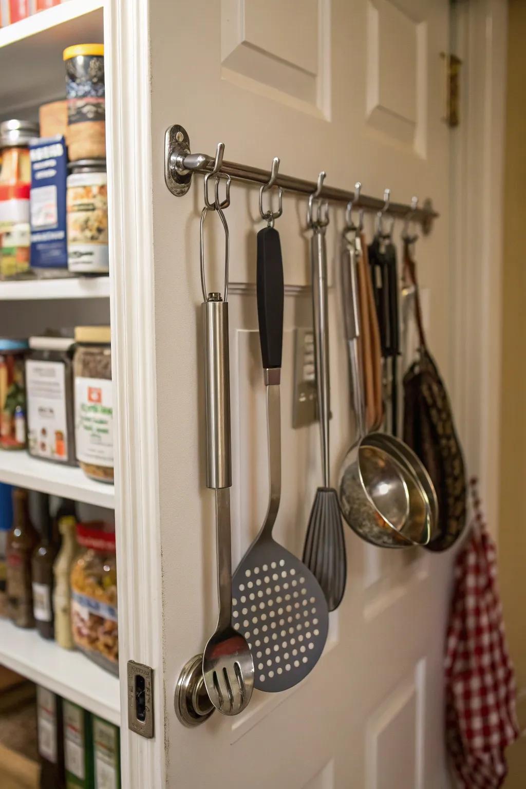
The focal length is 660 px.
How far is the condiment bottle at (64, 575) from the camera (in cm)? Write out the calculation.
Edges: (66, 500), (62, 648)
Real size ≈ 21.8 cm
Size in pixels = sqrt((66 - 62)^2 + (648 - 500)^2) = 148 px
Depth = focal length * real size / size in pixels = 660 * 21.8 / 148 = 97.2 cm
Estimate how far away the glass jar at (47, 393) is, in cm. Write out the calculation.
Edges: (49, 337), (51, 461)
Real size ≈ 17.7 cm
Size in pixels = sqrt((51 - 49)^2 + (461 - 337)^2) = 124 px
Depth = focal length * real size / size in pixels = 660 * 17.7 / 124 = 94.2 cm
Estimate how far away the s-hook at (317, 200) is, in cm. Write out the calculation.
Edges: (319, 173), (318, 230)
Real size ≈ 7.2 cm
Size in pixels = sqrt((319 - 318)^2 + (230 - 173)^2) = 57 px
Depth = focal length * real size / size in pixels = 660 * 7.2 / 57 = 83.4 cm
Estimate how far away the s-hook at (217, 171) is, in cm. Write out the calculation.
Edges: (218, 143), (218, 208)
Real size ≈ 6.6 cm
Size in pixels = 208 - 143 = 65 px
Depth = focal length * real size / size in pixels = 660 * 6.6 / 65 = 67.0 cm
